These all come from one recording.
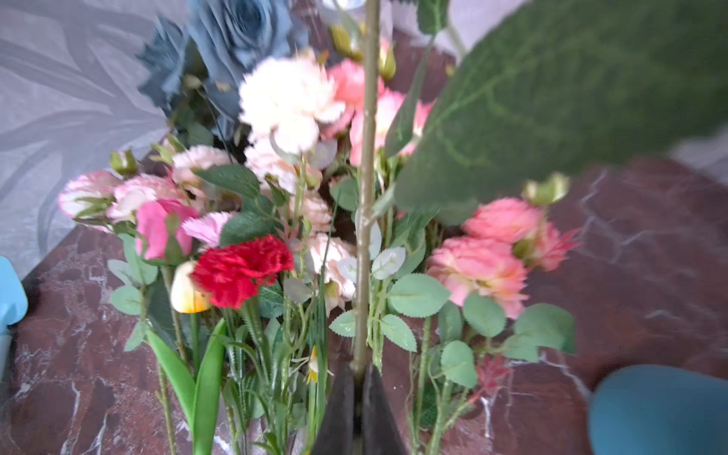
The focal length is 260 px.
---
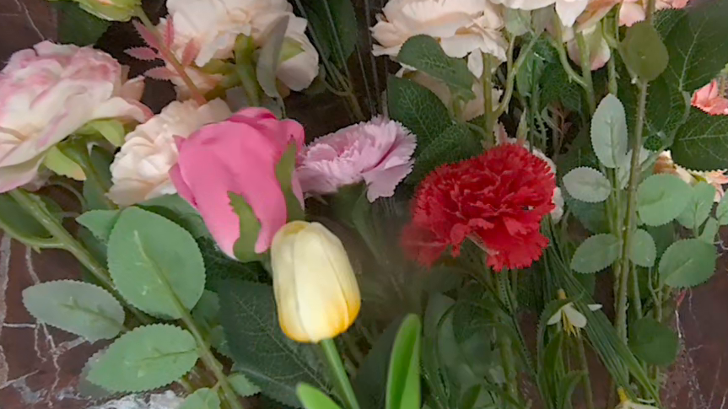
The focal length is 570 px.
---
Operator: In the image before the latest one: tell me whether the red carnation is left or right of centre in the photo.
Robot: Left.
